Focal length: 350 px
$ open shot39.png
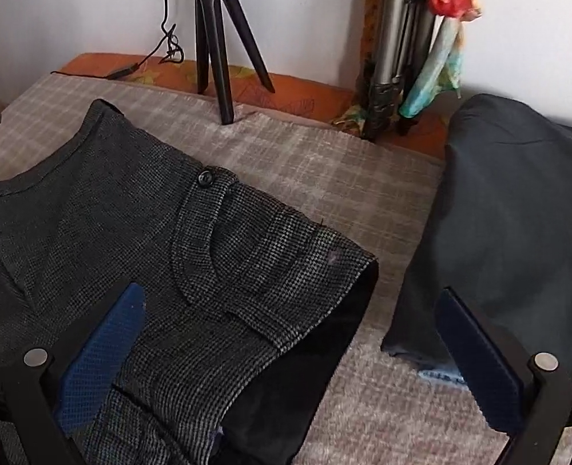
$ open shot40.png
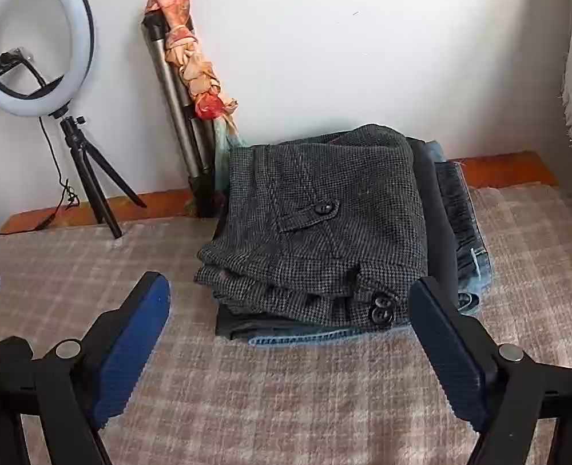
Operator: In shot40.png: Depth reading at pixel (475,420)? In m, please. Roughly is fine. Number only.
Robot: 0.07
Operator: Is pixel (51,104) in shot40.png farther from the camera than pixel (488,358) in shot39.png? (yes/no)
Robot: Yes.
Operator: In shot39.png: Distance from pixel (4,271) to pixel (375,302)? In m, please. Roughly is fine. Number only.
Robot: 0.38
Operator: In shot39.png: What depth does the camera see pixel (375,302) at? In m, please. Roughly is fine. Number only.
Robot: 0.29
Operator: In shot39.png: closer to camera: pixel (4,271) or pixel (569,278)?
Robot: pixel (569,278)
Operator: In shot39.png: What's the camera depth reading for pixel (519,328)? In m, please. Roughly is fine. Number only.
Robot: 0.20
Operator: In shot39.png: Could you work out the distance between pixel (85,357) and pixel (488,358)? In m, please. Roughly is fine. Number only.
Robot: 0.10
